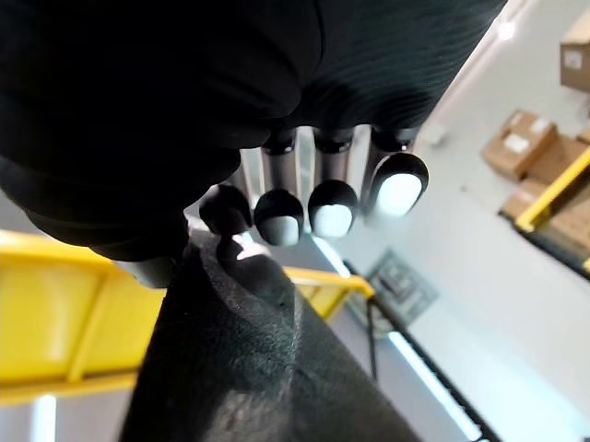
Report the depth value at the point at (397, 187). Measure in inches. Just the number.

4.3

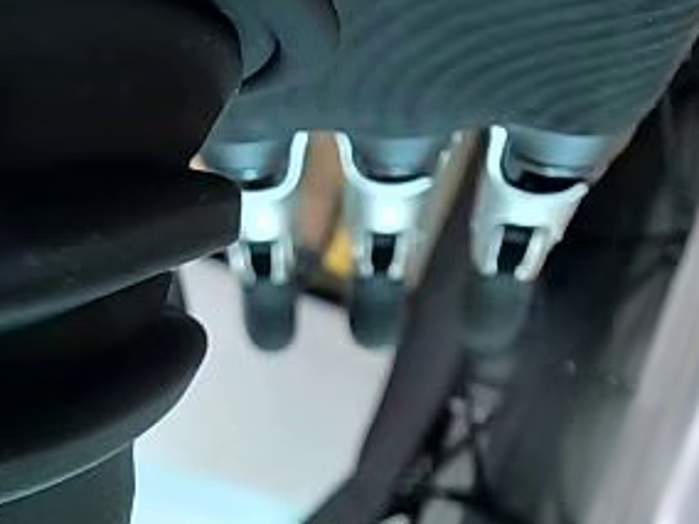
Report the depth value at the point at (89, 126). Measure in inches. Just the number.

2.2

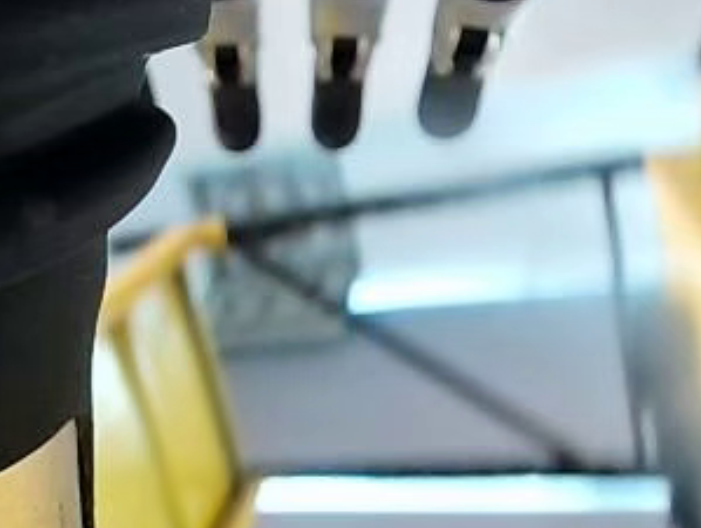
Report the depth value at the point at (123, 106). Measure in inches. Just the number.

2.7

